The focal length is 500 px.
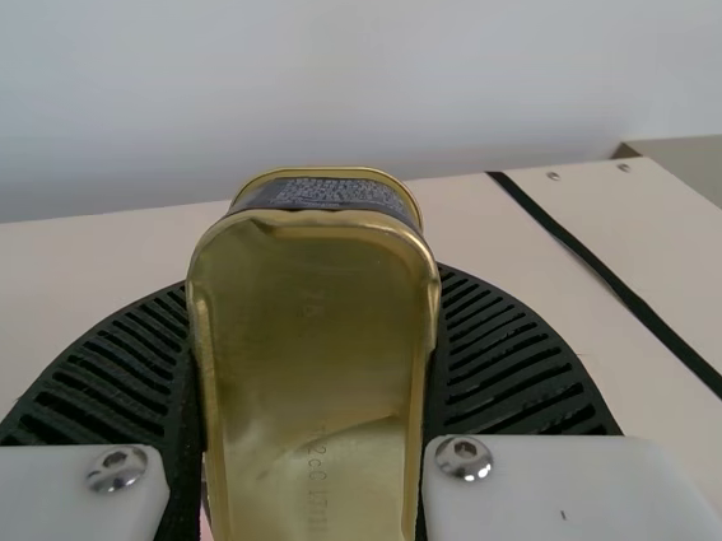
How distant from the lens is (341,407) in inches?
4.12

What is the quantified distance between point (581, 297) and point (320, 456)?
37.2 centimetres

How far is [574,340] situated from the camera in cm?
38.2

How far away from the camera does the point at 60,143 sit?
1.091 feet

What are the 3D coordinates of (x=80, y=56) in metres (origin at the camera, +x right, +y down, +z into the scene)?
(-0.174, -0.133, 0.304)

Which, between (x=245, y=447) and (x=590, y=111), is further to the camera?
(x=590, y=111)

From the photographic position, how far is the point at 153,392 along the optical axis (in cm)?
8.8

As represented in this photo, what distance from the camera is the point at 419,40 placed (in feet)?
1.43

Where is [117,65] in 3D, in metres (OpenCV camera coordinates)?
(-0.158, -0.133, 0.318)

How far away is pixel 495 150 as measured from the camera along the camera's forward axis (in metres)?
0.60

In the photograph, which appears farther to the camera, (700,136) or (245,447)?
(700,136)

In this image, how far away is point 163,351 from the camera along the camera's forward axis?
0.10 metres

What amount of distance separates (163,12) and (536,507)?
13.67 inches

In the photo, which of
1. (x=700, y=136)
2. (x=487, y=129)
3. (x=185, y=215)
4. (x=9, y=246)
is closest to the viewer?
(x=9, y=246)

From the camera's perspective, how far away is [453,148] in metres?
0.56

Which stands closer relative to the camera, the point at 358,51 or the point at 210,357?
the point at 210,357

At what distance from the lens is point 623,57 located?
0.61 metres

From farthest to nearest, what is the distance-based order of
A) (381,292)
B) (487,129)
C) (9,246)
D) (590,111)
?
(590,111)
(487,129)
(9,246)
(381,292)

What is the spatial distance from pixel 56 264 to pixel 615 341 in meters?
0.41

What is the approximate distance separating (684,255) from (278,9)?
1.538ft

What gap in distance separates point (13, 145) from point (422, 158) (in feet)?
1.22

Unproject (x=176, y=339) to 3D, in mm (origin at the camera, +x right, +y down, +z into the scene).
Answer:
(-38, 14, 102)

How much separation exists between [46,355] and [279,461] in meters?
0.22
